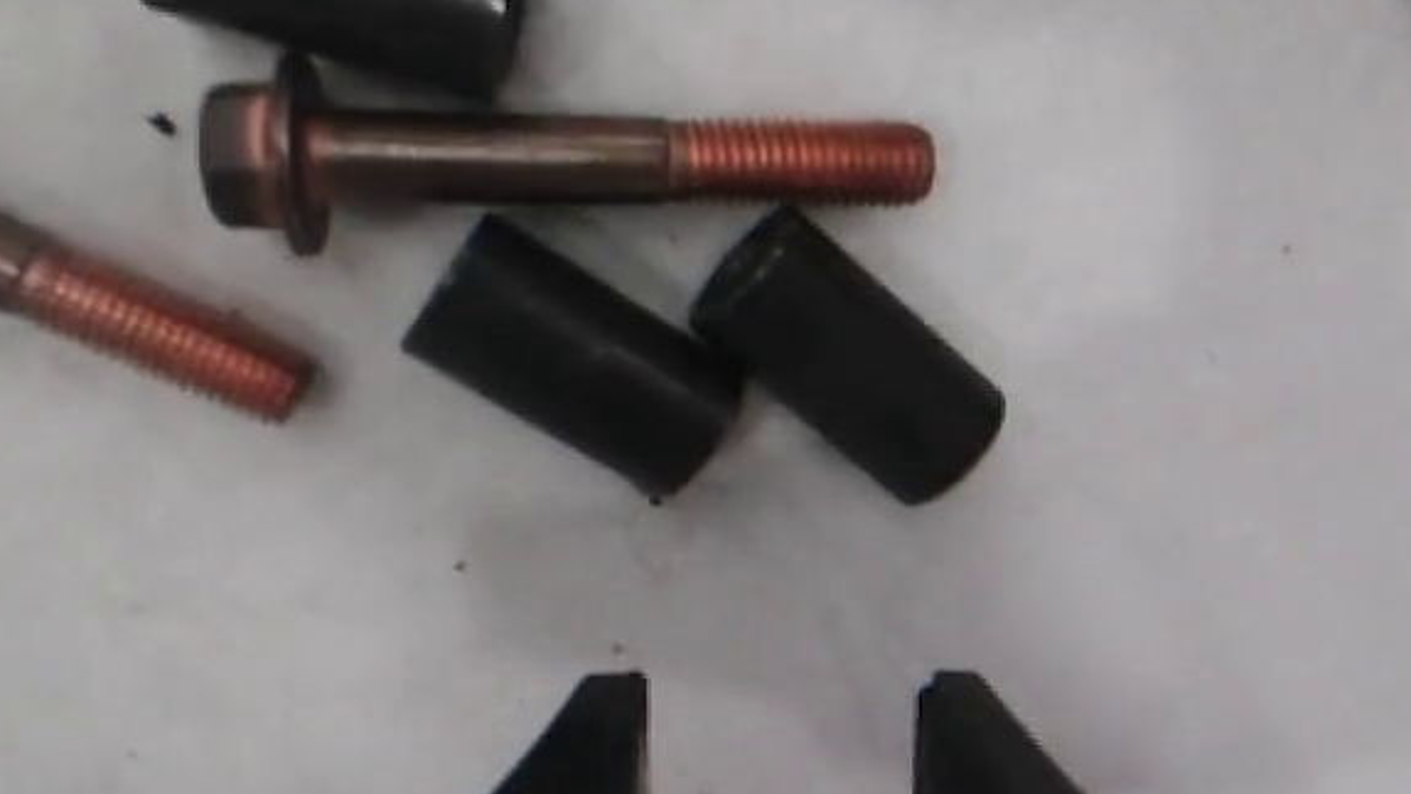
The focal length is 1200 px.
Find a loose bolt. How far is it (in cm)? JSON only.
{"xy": [561, 151], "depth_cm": 12.7}
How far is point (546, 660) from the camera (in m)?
0.160
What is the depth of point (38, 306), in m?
0.129
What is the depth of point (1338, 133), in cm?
14.7
